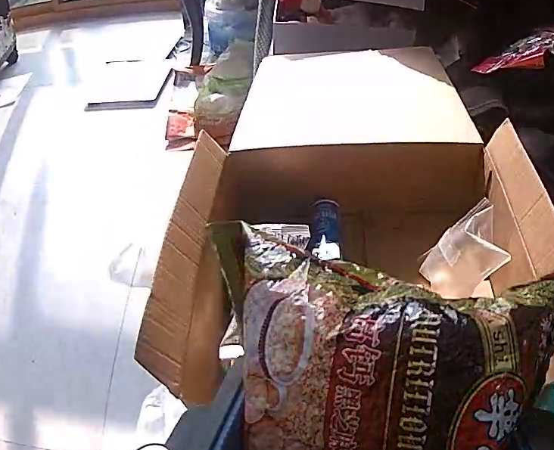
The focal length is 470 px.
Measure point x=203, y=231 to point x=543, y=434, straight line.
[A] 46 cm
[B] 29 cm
[B]

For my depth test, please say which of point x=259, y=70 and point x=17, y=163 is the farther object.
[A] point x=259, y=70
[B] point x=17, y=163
[B]

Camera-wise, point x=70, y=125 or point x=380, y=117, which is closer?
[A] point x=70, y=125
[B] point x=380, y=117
[B]

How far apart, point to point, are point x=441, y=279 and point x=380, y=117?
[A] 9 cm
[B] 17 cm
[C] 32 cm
[B]

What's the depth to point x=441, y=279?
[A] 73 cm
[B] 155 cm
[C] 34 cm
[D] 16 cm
[C]

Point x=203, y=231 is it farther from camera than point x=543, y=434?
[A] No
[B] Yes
[B]

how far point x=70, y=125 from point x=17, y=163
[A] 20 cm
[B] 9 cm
[A]

